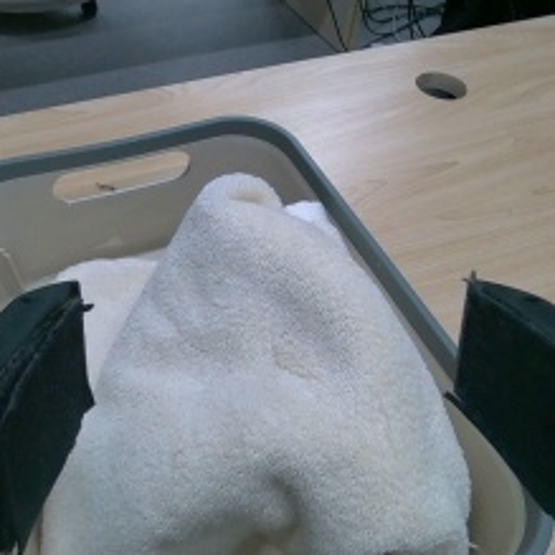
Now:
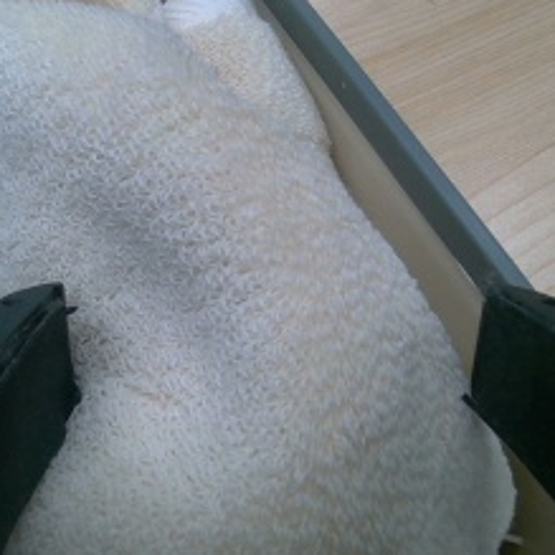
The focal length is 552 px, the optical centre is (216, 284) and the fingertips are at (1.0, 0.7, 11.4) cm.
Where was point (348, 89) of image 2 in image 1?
[378, 264]
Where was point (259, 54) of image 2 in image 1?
[337, 240]
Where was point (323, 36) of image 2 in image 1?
[366, 237]
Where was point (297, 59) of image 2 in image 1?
[350, 246]
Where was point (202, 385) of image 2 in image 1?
[329, 371]
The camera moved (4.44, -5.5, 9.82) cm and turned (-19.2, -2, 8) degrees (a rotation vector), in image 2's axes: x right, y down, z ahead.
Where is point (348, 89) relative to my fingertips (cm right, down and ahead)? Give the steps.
Same point in image 1: (378, 264)
Lens distortion: small
With the camera's turn undone = (378, 264) rotated by (19.2, 2, -8) degrees = (395, 41)
Parallax in y = 41 - 89 = -48 px
Pixels from centre = 41 - 284 = -243 px
Depth = (focal length * move down - pixels from centre * move ahead) / parallax = (552 * (-5.5) - (-243) * 9.82) / (-48) = (-3036 - (-2386.26)) / (-48) = -649.74 / (-48) = 13.5 cm
Right of the camera = (x - centre x) * depth / focal length = (348 - 216) * 13.5 / 552 = 3.2 cm
Down from the camera = (y - centre y) * depth / focal length = (89 - 284) * 13.5 / 552 = -4.8 cm
Offset = (right, down, depth) - fingertips = (3.2, -4.8, 13.5) - (1.0, 0.7, 11.4) = (2.2, -5.5, 2.1) cm
Between the fingers? no
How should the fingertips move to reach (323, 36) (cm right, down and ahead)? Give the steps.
Same point in image 1: (366, 237)
Lens distortion: small
With the camera's turn undone = (366, 237) rotated by (19.2, 2, -8) degrees = (380, 11)
Parallax in x = 380 - 323 = 57 px
Pixels from centre = 380 - 216 = 164 px
Depth = (focal length * move right - pixels from centre * move ahead) / parallax = (552 * 4.44 - 164 * 9.82) / 57 = (2450.88 - 1610.48) / 57 = 840.4 / 57 = 14.7 cm
Right of the camera = (x - centre x) * depth / focal length = (323 - 216) * 14.7 / 552 = 2.8 cm
Down from the camera = (y - centre y) * depth / focal length = (36 - 284) * 14.7 / 552 = -6.6 cm
Offset = (right, down, depth) - fingertips = (2.8, -6.6, 14.7) - (1.0, 0.7, 11.4) = (1.8, -7.3, 3.3) cm
Between the fingers? no
